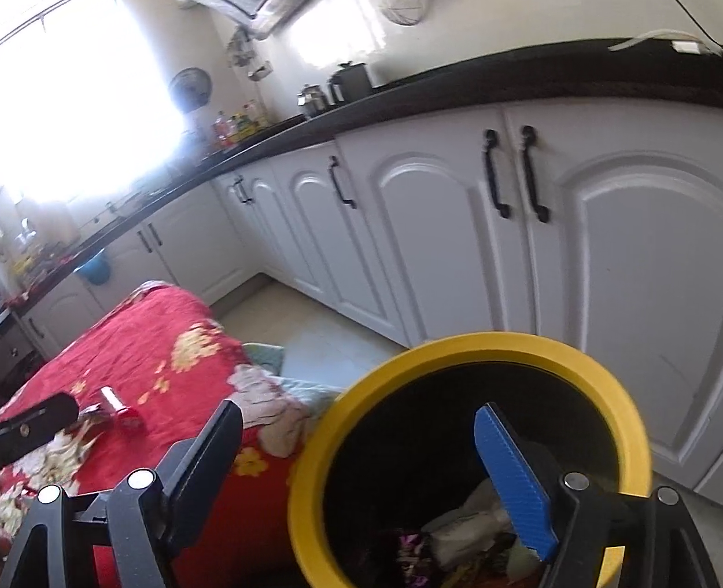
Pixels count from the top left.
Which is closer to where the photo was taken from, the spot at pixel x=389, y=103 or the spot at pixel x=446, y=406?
Pretty sure it's the spot at pixel x=446, y=406.
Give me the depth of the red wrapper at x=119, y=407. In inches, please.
Depth: 11.3 inches.
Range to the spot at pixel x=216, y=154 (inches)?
Estimated at 69.7 inches.
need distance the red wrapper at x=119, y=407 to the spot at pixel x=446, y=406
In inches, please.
roughly 13.4 inches
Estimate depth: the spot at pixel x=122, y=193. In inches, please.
It's about 70.5 inches away.
